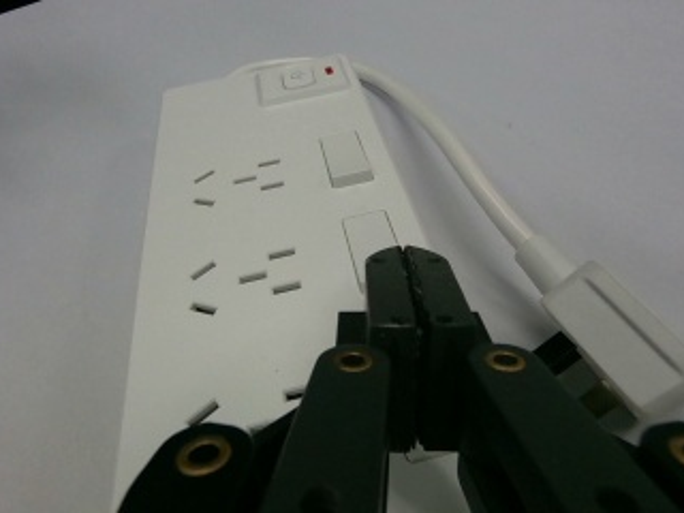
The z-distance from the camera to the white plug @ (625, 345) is 94 mm.
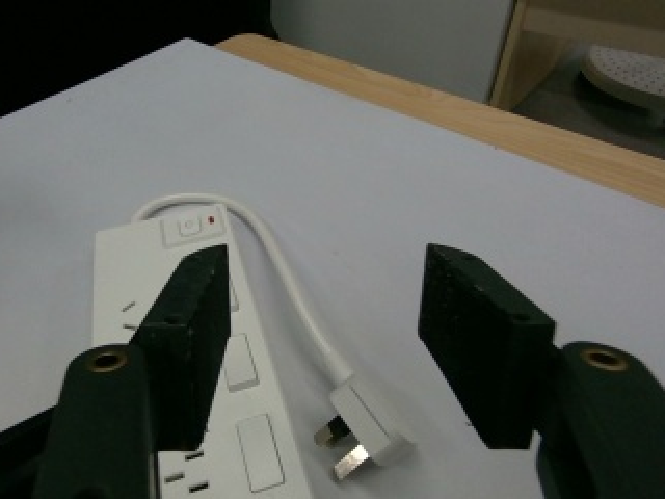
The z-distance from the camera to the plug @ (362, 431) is 181 mm.
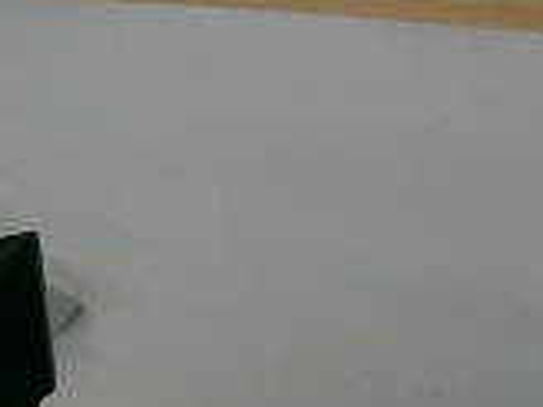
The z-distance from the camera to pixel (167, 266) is 295 mm.
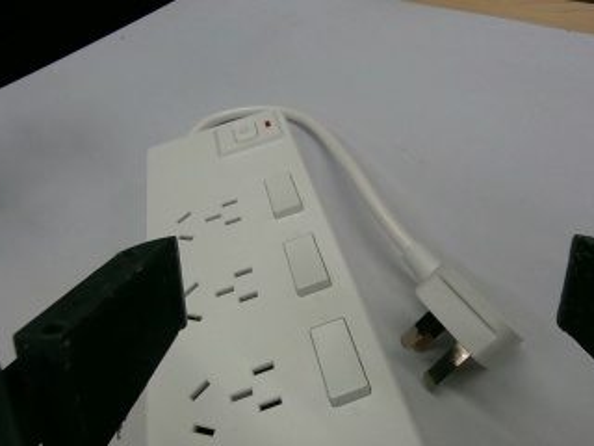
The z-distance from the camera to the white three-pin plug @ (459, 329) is 128 mm.
